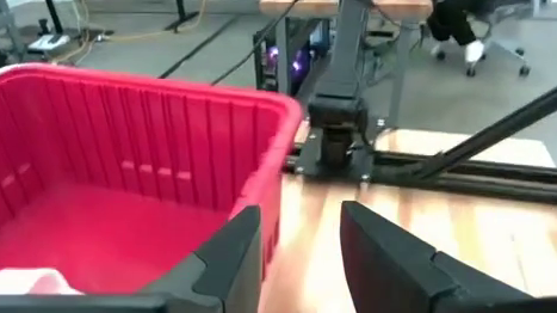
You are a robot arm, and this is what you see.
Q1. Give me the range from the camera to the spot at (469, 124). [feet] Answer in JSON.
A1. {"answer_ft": 7.4}

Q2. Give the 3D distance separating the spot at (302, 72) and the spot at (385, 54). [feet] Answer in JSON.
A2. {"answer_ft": 2.9}

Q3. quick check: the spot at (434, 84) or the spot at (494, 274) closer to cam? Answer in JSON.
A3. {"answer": "spot at (494, 274)"}

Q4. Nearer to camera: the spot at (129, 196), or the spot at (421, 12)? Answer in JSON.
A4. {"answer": "spot at (129, 196)"}

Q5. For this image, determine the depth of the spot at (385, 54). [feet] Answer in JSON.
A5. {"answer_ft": 9.9}

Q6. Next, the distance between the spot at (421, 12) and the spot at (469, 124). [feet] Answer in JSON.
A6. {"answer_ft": 2.9}

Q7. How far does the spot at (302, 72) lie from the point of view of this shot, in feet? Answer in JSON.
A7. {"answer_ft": 8.2}

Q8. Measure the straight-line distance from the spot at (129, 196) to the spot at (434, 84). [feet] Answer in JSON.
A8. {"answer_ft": 8.4}

